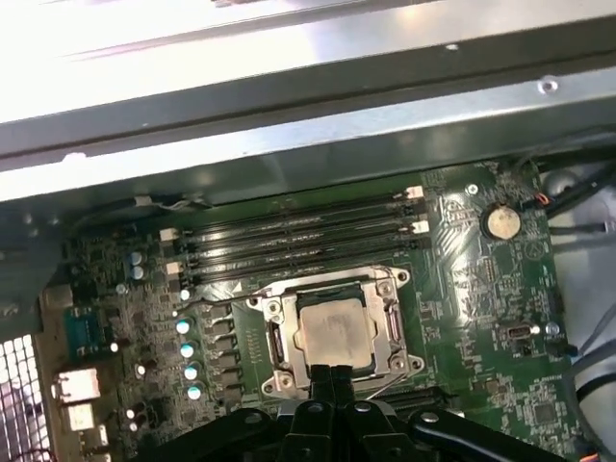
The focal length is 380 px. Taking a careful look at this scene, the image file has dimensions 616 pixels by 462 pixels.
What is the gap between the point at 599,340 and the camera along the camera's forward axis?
0.250 metres

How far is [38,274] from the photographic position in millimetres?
185

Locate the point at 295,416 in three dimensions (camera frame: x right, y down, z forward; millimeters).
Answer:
(-3, 53, 111)

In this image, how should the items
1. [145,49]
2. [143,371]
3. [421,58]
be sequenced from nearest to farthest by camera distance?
[421,58] < [143,371] < [145,49]

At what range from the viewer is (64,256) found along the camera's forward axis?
23.9 centimetres

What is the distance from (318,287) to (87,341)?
147 millimetres

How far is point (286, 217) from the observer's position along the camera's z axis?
0.783ft

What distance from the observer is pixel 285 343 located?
0.233 meters

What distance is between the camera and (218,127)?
0.091m

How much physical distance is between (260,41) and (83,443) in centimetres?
28.3

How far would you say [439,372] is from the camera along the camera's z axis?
238 millimetres

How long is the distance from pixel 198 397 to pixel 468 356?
0.170m

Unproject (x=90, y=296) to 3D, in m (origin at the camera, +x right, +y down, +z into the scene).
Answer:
(-0.136, 0.039, 0.240)

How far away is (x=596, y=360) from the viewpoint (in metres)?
0.204

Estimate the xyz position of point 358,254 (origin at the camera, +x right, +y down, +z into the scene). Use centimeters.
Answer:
(3.3, 1.2, 23.8)

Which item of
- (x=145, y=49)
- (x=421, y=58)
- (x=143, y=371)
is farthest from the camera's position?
(x=145, y=49)

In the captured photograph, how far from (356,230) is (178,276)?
0.362ft

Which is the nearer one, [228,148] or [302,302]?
[228,148]

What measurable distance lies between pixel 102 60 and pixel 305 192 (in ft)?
0.581

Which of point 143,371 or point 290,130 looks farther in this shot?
point 143,371

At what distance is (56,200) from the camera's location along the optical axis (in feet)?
0.539

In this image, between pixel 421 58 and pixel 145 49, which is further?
pixel 145 49

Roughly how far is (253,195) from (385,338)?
0.386ft
